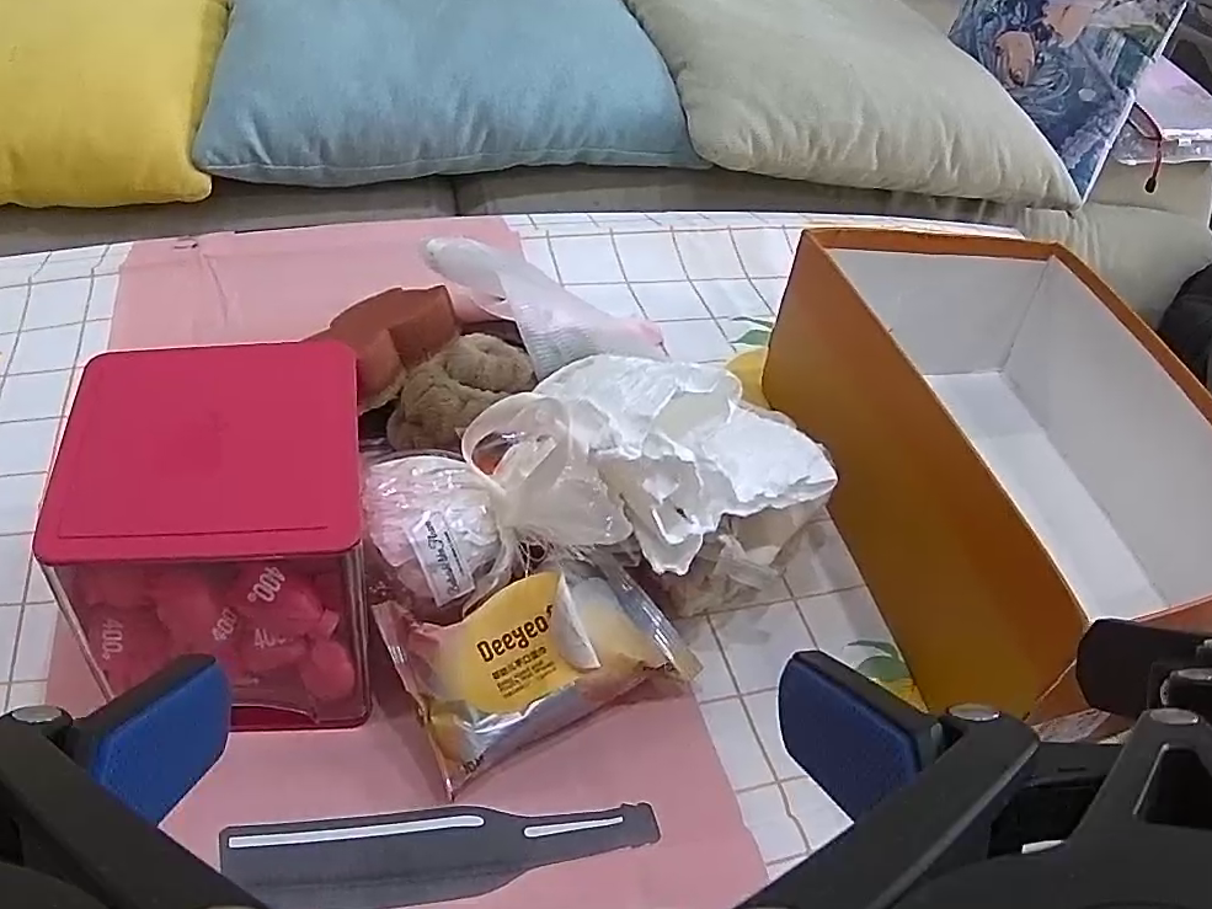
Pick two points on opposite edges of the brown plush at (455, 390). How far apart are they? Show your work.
Physical size ≈ 8.2 cm
Opposite edges: (391, 442), (512, 345)
Apparent size = √((512 − 391)² + (442 − 345)²) = 155 px
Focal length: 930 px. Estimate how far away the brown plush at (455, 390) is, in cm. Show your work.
Depth = focal length × physical size ÷ apparent size = 930 × 8.2 ÷ 155 = 49.2 cm
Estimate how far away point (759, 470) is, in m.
0.39
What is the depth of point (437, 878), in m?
0.33
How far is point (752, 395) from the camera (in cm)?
56.7
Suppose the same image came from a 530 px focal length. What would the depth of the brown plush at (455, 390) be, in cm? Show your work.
Depth = focal length × physical size ÷ apparent size = 530 × 8.2 ÷ 155 = 28.0 cm
